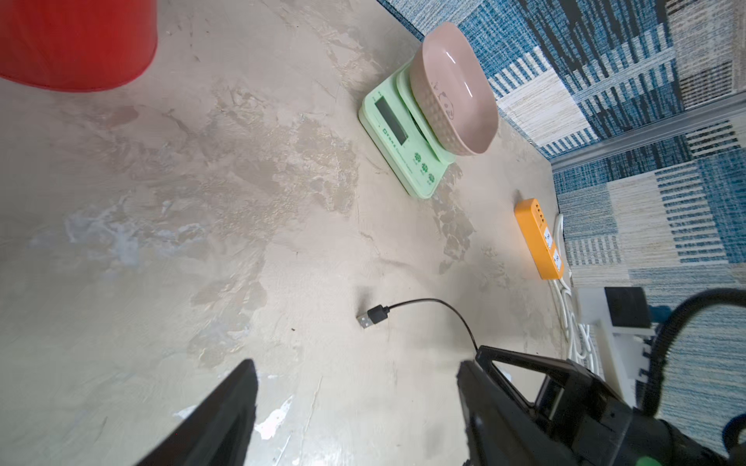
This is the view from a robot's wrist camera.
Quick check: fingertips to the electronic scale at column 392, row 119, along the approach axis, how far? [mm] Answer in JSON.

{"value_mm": 251}

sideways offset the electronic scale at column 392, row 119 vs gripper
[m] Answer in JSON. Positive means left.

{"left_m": -0.04}

